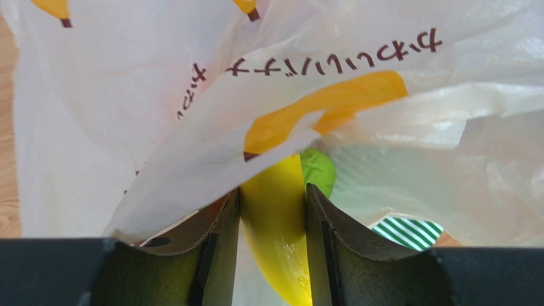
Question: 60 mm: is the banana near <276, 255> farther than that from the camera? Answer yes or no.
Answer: Yes.

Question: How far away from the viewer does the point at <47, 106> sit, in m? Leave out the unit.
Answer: 0.24

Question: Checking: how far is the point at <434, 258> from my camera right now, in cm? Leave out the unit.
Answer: 4

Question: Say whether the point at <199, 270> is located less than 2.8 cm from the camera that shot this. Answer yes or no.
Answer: No.

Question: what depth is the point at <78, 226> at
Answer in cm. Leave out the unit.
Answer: 26

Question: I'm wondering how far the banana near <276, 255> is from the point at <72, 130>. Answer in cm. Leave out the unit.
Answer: 23

